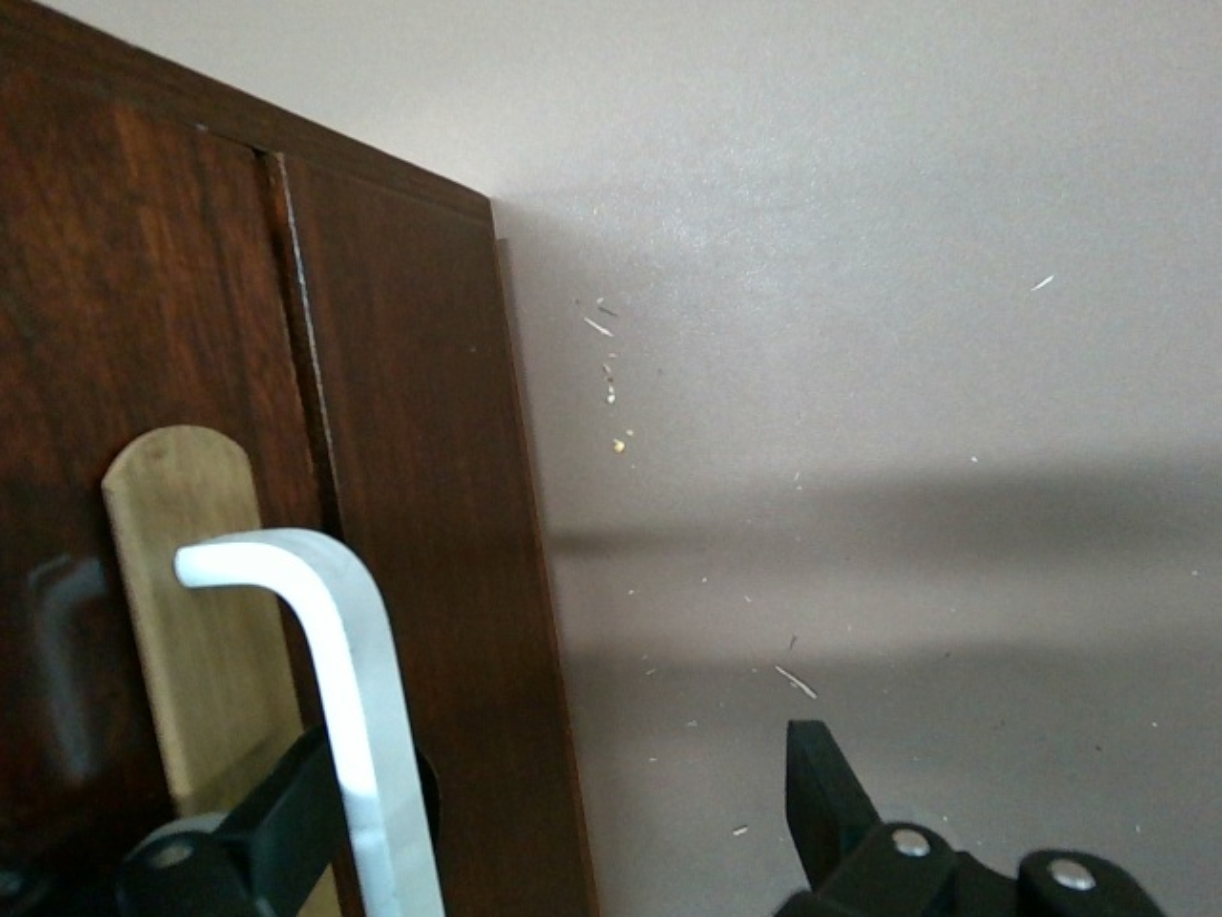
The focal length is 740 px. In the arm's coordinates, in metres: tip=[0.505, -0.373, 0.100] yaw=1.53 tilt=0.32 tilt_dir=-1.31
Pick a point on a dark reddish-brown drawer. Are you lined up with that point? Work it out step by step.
Dark reddish-brown drawer: pixel (182, 402)
Where the gripper would land: (680, 584)
Error right in the image ~ -0.060 m
Error up in the image ~ 0.080 m
Image right, in the arm's axes = (cos(yaw), sin(yaw)) = (cos(1.53), sin(1.53)) = (0.041, 0.999)
Image up, in the arm's axes = (-sin(yaw), cos(yaw)) = (-0.999, 0.041)
Move = error right * image right + error up * image up = -0.060 * (0.041, 0.999) + 0.080 * (-0.999, 0.041) = (-0.082, -0.057) m
Goal = tip + move = (0.505, -0.373) + (-0.082, -0.057) = (0.423, -0.430) m
Length of the move = sqrt((-0.082)**2 + (-0.057)**2) = 0.100 m
Lined up (within 0.02 m)? 0.100 >= 0.02, so no
